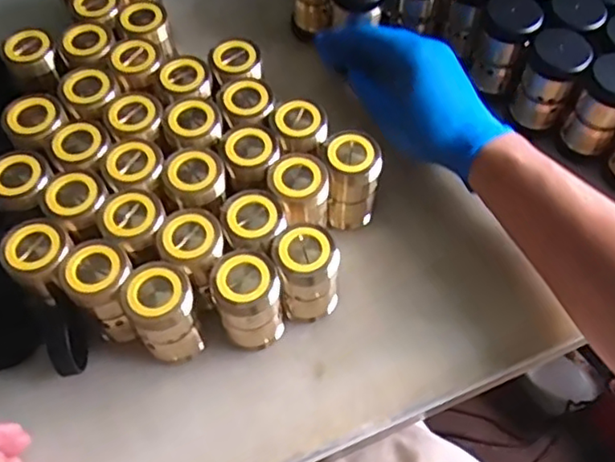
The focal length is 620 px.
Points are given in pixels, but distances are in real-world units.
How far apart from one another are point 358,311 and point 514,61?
246 mm

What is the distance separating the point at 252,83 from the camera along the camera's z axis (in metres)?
0.451

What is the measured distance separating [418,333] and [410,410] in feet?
0.178

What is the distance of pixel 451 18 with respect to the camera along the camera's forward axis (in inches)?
20.62

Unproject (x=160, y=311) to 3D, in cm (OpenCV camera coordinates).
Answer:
(-8.5, 4.6, 36.7)

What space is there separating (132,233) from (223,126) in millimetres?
102

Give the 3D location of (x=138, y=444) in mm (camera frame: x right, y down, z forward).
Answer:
(-106, 135, 400)

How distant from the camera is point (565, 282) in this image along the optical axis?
39.7 centimetres

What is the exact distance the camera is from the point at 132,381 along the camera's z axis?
1.379 feet

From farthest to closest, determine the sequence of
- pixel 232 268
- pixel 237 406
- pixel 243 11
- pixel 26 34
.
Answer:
pixel 243 11, pixel 26 34, pixel 237 406, pixel 232 268

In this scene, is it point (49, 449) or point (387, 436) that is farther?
point (387, 436)

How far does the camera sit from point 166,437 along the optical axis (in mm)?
403

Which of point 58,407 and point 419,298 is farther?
point 419,298

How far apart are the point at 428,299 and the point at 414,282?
0.016 m

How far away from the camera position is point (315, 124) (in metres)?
0.439

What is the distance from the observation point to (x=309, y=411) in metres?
0.406

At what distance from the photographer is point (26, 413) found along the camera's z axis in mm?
401

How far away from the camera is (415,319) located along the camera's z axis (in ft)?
1.444

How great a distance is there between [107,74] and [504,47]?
30.4cm

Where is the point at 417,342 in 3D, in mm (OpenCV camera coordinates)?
(77, 78, 431)

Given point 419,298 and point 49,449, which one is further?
point 419,298

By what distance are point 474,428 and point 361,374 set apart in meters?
0.816

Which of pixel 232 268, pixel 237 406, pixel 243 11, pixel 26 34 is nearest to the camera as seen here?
pixel 232 268
